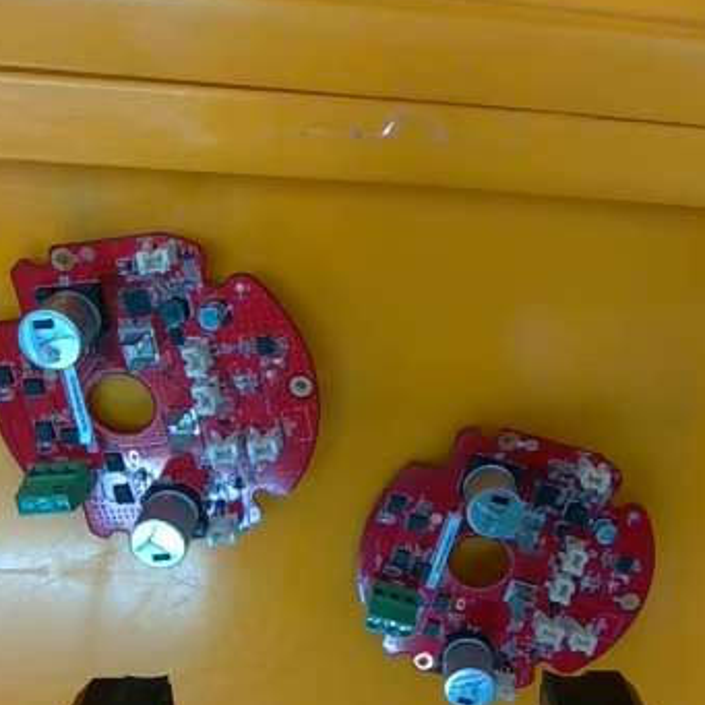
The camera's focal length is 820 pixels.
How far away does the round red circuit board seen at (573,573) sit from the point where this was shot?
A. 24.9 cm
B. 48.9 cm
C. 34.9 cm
A
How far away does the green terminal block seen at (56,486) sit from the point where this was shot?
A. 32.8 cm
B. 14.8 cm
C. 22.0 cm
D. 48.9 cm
C
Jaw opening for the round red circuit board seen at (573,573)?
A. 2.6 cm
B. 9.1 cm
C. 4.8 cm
B
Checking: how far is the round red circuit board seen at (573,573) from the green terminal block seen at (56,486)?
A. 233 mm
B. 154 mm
B
